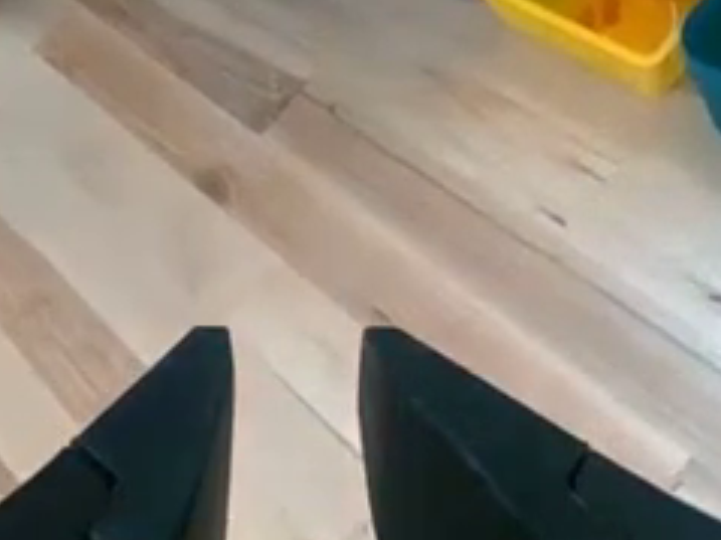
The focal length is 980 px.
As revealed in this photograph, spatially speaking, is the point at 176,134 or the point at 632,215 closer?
the point at 632,215

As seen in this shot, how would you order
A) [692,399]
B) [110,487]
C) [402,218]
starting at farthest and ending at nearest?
[402,218]
[692,399]
[110,487]

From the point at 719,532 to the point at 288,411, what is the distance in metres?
0.409

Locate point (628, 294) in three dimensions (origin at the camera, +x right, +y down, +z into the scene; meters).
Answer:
(0.113, 0.009, 0.446)

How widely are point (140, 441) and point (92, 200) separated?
503 millimetres

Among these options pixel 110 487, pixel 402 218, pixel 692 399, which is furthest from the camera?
pixel 402 218

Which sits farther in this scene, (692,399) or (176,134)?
(176,134)

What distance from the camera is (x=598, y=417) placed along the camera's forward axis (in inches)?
16.92

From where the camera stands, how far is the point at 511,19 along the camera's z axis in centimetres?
49.8

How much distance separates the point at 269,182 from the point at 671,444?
0.754 feet

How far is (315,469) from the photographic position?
1.494ft

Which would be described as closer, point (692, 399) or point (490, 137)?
point (692, 399)

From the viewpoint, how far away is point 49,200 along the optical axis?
0.565 metres

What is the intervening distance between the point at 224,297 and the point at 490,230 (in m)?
0.136

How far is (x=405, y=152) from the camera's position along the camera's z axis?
50.4cm

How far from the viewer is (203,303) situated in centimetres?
50.6

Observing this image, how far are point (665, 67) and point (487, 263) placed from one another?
0.376 ft

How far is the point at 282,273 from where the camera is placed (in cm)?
49.9

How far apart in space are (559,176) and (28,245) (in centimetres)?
29.8

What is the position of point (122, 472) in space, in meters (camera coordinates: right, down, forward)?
(-0.017, 0.014, 0.069)

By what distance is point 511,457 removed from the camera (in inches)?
3.03

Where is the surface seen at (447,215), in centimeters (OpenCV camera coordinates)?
(4.0, -2.7, 48.5)

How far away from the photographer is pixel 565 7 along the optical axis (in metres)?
0.502
